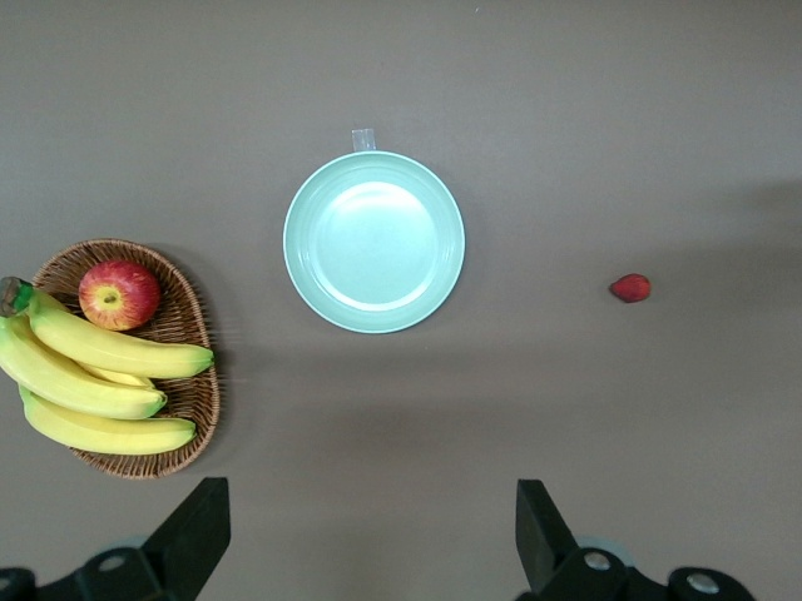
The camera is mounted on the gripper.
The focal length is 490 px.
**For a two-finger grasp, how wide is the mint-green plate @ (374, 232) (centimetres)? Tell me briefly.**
About 19.8 cm.

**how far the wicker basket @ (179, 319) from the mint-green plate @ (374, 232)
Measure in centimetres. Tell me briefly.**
roughly 24.6 cm

